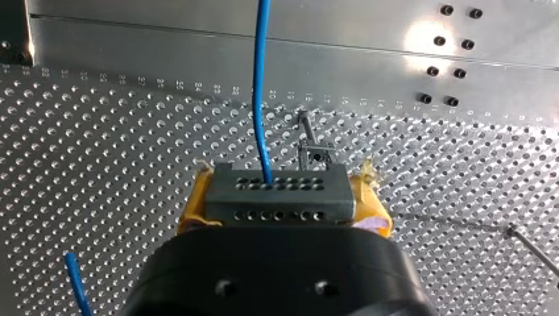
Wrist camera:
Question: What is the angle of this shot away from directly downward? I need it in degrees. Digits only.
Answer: 21

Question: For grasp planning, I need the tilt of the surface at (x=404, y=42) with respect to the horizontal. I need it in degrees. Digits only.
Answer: 0

